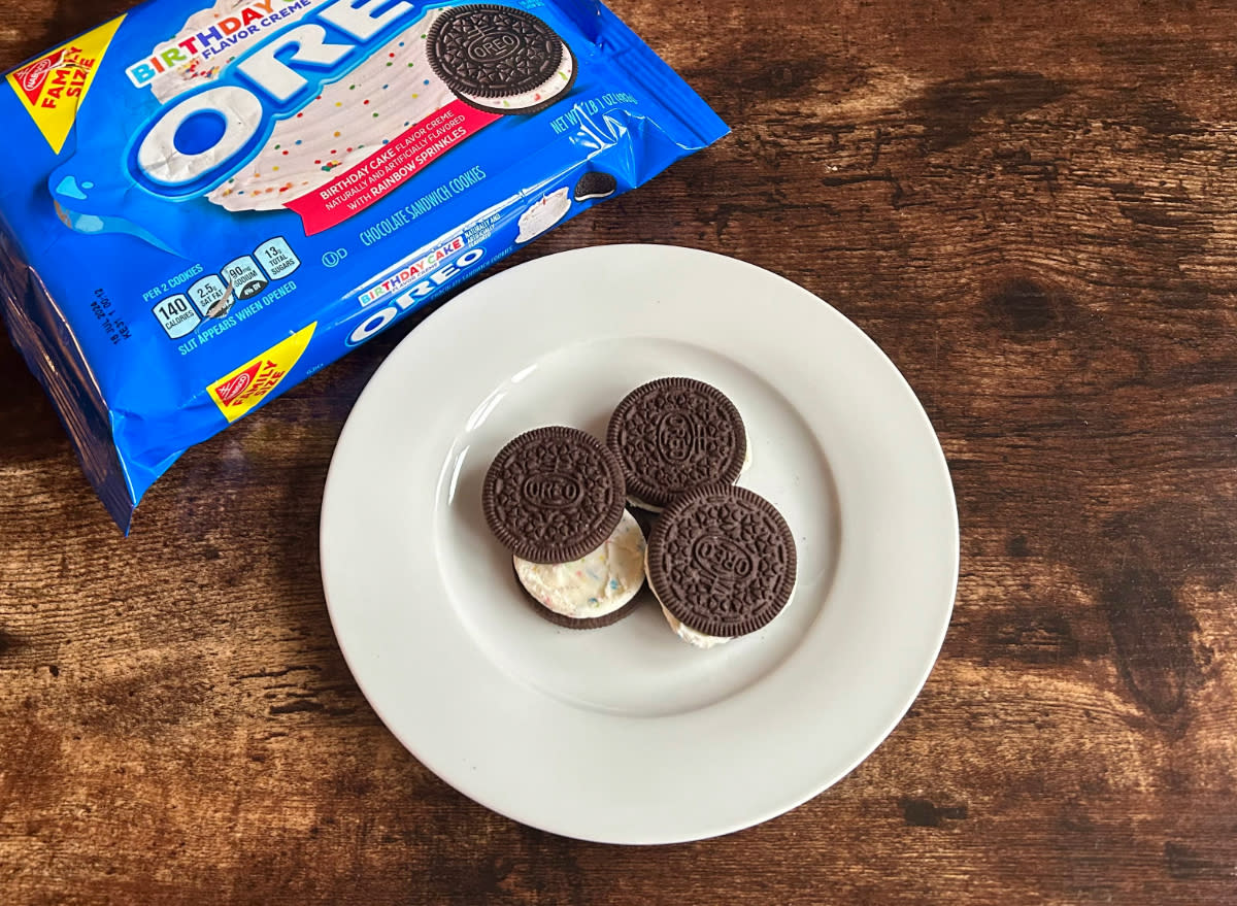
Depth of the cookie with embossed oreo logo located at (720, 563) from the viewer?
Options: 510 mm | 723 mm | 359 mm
359 mm
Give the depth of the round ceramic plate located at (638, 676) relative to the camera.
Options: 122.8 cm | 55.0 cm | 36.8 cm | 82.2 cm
36.8 cm
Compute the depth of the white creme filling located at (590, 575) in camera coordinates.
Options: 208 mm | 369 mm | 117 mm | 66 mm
369 mm
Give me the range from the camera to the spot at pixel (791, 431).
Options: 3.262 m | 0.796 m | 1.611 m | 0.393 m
0.393 m
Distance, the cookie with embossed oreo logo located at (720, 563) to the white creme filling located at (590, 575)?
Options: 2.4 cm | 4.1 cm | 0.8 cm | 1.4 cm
4.1 cm
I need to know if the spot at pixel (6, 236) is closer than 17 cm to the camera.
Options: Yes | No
No
